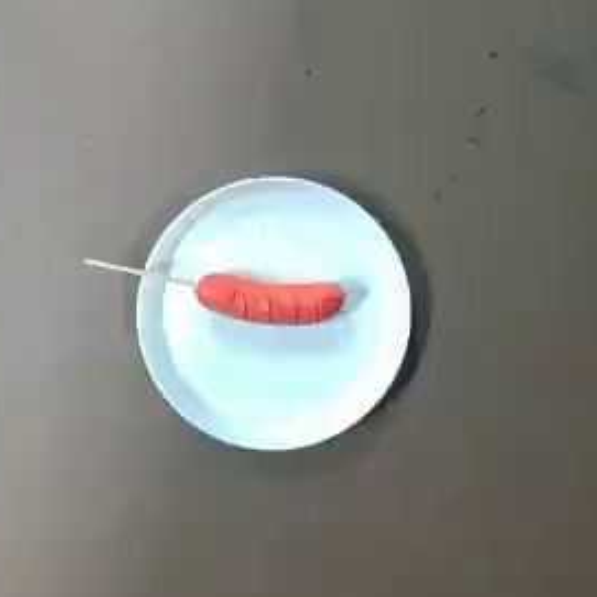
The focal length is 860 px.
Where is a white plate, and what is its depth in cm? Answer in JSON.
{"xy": [256, 386], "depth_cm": 59.7}
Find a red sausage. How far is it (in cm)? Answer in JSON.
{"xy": [239, 298], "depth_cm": 56.0}
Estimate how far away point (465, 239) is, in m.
0.58
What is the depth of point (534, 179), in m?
0.57
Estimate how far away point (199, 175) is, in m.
0.58
